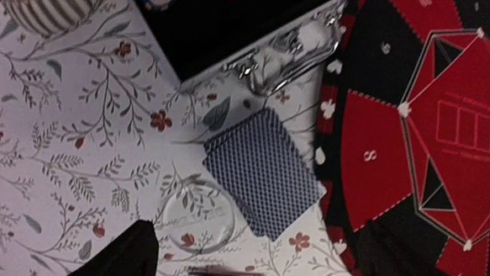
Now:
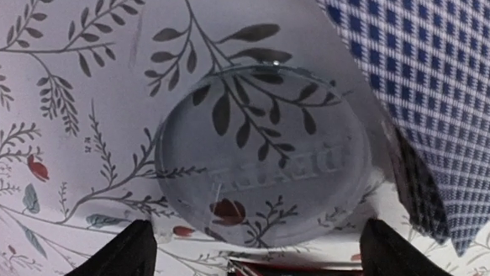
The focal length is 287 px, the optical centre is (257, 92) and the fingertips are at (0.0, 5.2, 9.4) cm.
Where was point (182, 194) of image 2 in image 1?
[170, 233]
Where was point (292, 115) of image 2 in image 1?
[207, 200]
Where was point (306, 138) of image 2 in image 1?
[211, 207]
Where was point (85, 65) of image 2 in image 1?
[136, 185]
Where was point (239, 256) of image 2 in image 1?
[193, 269]
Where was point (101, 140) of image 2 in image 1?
[138, 214]
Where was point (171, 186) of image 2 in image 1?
[166, 230]
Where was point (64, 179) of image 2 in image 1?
[113, 235]
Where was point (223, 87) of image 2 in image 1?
[185, 192]
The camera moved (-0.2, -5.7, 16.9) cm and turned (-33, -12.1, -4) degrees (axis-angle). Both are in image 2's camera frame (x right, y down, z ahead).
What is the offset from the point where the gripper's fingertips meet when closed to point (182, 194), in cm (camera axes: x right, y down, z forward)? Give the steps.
Same point in image 1: (170, 233)
Lens distortion: too large to triangulate
Estimated depth: about 8.9 cm
Right of the camera: about -2.5 cm
Down from the camera: about 3.4 cm
From the fingertips = (right, down, depth) - fingertips = (-2.5, 3.4, 8.9) - (0.0, 5.2, 9.4) = (-2.5, -1.8, -0.5) cm
Is that point where the fingertips would close? no
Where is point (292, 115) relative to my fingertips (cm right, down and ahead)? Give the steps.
Same point in image 1: (207, 200)
Lens distortion: too large to triangulate
Estimated depth: about 7.7 cm
Right of the camera = (x - centre x) * depth / focal length = (292 - 257) * 7.7 / 287 = 0.9 cm
Down from the camera = (y - centre y) * depth / focal length = (115 - 92) * 7.7 / 287 = 0.6 cm
From the fingertips = (right, down, depth) - fingertips = (0.9, 0.6, 7.7) - (0.0, 5.2, 9.4) = (0.9, -4.6, -1.7) cm
Is that point where the fingertips would close? no
